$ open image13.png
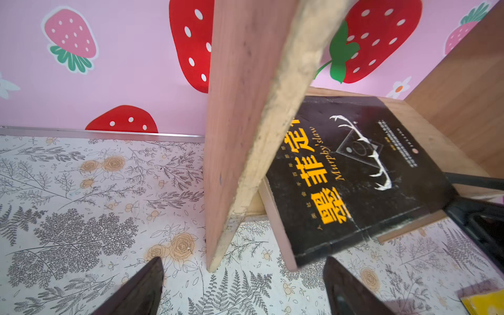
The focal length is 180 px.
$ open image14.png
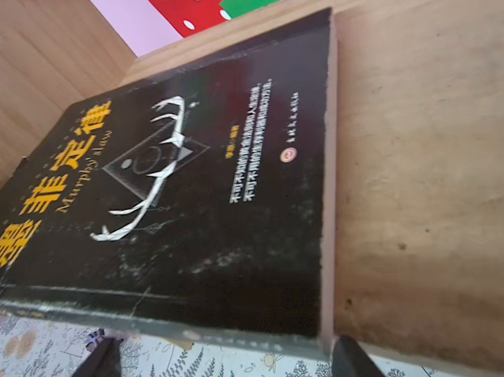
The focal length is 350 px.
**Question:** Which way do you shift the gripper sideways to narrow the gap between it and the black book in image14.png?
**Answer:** left

